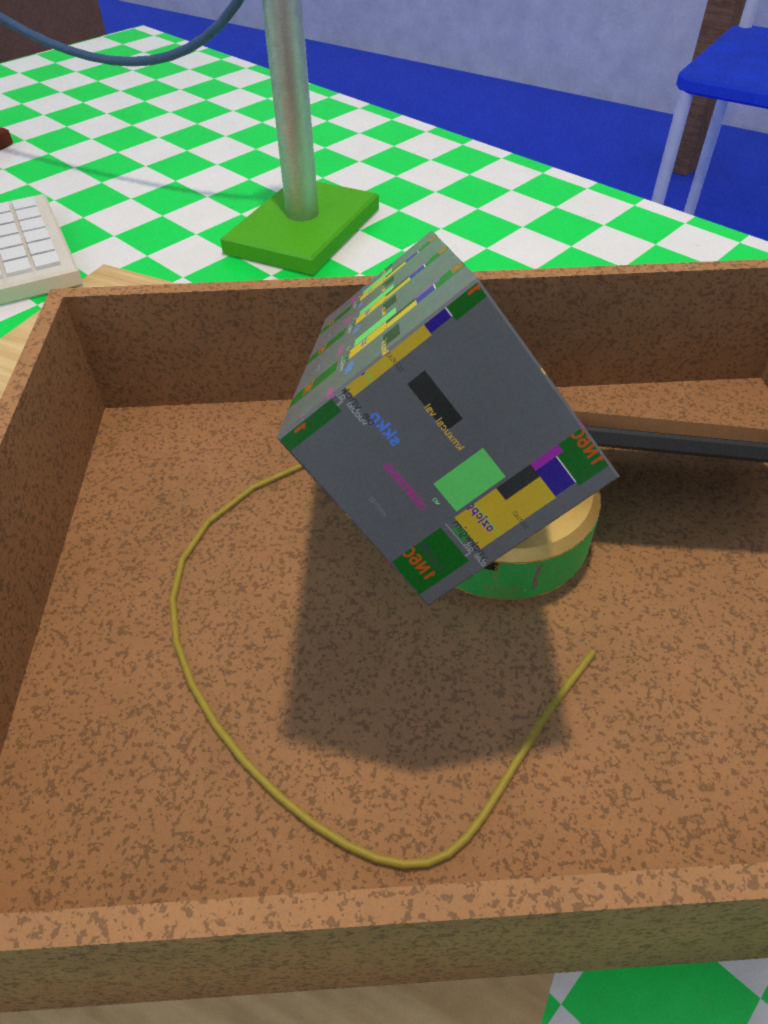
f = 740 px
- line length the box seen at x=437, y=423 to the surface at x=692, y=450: 158 mm
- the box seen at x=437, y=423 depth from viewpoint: 202 mm
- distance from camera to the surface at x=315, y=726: 292 mm
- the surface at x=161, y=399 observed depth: 422 mm
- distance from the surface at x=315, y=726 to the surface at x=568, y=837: 102 mm
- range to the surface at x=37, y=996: 217 mm
